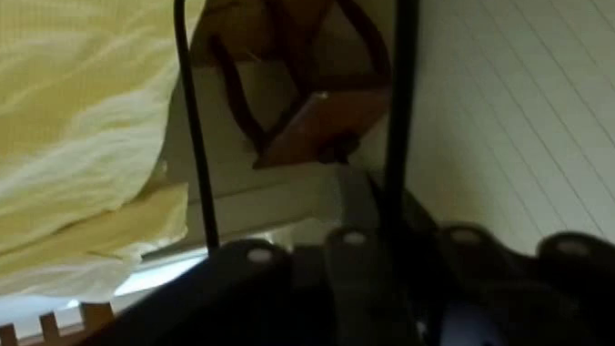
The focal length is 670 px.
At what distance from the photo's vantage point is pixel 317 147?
2199 millimetres

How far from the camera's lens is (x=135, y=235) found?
1.28 m

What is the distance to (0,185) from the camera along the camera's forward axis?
3.003ft

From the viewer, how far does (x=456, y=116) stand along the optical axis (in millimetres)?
1872

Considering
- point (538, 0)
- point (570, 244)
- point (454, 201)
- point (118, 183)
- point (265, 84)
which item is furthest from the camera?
point (265, 84)

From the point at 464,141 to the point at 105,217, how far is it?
1.04 metres

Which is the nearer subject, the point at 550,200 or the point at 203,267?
the point at 203,267

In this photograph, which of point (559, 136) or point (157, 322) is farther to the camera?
point (559, 136)

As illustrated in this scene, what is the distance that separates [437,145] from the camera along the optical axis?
1974mm

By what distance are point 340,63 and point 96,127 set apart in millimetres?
1511

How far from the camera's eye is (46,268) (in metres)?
1.16

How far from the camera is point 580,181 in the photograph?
157.6cm

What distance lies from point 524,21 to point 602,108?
27.1 centimetres

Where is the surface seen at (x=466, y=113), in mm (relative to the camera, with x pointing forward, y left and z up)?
(1840, -425, 163)

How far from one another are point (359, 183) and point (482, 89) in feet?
5.51

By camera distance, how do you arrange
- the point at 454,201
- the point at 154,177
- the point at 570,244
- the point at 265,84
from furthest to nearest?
the point at 265,84 → the point at 454,201 → the point at 154,177 → the point at 570,244

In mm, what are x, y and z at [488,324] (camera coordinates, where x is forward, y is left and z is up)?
(100, -26, -22)

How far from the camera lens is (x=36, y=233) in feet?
3.58

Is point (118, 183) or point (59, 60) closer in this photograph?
point (59, 60)

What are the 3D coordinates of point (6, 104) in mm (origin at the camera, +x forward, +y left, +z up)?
(818, 383, 87)

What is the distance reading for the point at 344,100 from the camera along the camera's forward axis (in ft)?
6.44

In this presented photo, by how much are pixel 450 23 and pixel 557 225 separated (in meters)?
0.58

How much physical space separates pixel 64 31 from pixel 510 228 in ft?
4.51
